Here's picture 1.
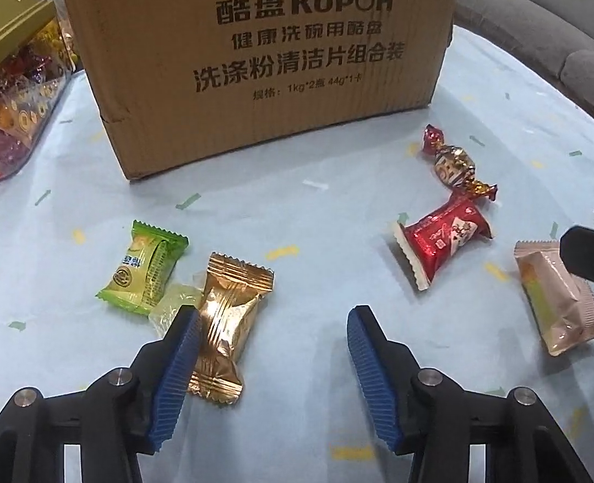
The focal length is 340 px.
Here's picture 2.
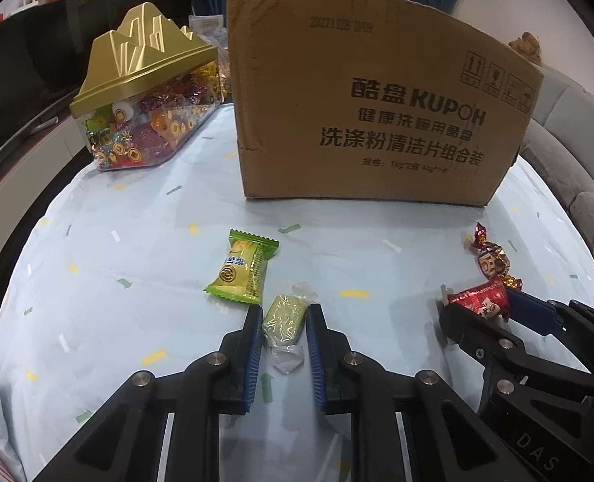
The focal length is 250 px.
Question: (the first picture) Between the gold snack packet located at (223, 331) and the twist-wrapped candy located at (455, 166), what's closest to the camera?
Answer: The gold snack packet

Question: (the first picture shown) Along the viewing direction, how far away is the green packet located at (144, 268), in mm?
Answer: 138 mm

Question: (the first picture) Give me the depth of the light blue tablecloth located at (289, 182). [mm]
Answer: 187 mm

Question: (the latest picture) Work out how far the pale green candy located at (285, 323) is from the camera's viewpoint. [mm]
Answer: 114 mm

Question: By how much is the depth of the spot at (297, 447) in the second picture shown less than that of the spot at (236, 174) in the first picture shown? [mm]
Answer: 106 mm

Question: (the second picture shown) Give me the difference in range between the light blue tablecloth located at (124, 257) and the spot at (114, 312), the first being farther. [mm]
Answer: 28 mm

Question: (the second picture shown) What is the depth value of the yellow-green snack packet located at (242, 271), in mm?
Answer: 131 mm

